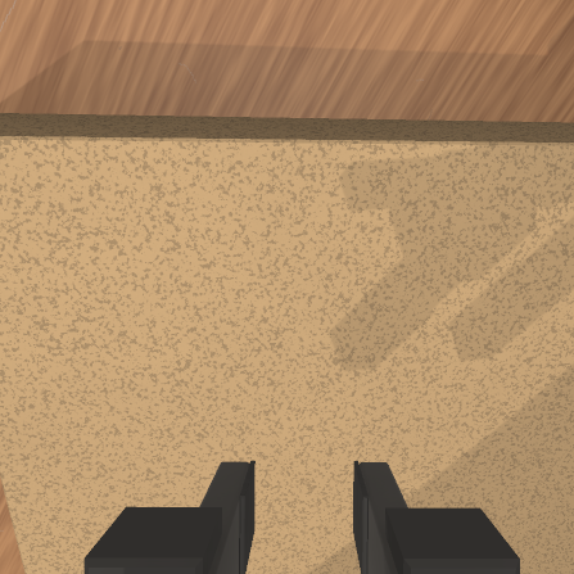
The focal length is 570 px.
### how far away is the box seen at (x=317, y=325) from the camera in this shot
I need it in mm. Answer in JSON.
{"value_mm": 184}

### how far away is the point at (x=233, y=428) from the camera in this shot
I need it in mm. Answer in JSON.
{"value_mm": 198}

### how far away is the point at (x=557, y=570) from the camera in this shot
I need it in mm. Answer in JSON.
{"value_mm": 242}

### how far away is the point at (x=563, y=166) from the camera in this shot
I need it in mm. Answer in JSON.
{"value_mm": 170}

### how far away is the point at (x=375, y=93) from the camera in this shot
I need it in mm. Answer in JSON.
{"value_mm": 206}

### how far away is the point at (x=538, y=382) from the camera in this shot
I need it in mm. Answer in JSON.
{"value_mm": 201}

